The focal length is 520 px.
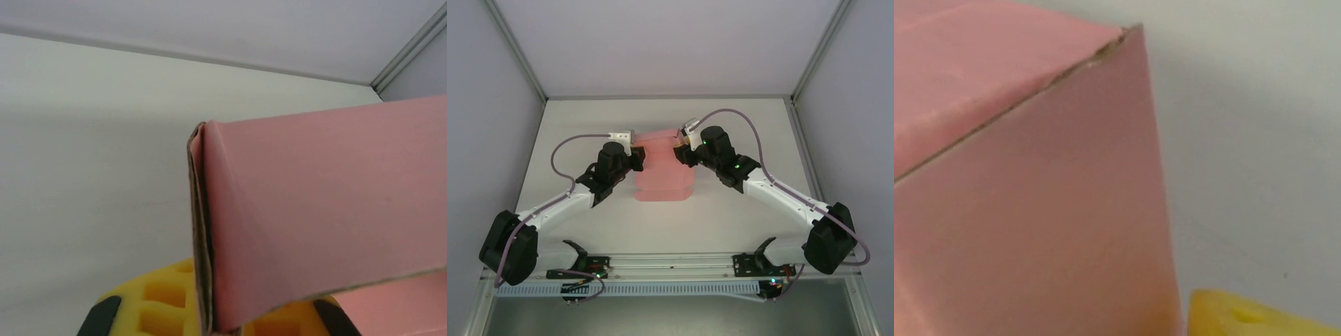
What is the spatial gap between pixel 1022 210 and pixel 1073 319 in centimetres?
2.3

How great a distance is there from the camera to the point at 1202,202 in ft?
1.176

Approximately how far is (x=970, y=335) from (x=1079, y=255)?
0.018m

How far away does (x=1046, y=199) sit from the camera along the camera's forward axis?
67 millimetres

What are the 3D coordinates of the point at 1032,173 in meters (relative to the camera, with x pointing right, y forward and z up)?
(-0.011, 0.064, -0.001)

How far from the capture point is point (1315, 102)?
40.0 centimetres

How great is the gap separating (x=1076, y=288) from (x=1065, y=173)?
0.019m

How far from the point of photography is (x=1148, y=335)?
0.096 metres

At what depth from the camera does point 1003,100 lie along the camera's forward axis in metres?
0.060

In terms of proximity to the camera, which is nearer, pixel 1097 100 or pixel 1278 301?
pixel 1097 100

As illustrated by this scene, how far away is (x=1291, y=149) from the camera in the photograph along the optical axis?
14.94 inches

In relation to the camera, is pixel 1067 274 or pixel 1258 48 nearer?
pixel 1067 274

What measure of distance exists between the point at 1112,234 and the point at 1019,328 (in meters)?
0.019

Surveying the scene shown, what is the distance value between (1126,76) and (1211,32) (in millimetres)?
389

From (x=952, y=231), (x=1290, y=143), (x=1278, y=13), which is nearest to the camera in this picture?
(x=952, y=231)

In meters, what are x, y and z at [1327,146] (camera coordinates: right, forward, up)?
(0.148, 0.381, 0.016)

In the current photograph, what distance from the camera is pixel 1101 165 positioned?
0.072 metres

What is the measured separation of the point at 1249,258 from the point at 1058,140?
11.60 inches

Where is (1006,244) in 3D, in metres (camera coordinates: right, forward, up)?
(-0.014, 0.064, -0.009)

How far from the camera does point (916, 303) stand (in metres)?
0.058

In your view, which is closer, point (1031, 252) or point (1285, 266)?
point (1031, 252)

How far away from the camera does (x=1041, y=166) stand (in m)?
0.064

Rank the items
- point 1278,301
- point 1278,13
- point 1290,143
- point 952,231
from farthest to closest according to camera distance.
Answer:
point 1278,13 → point 1290,143 → point 1278,301 → point 952,231
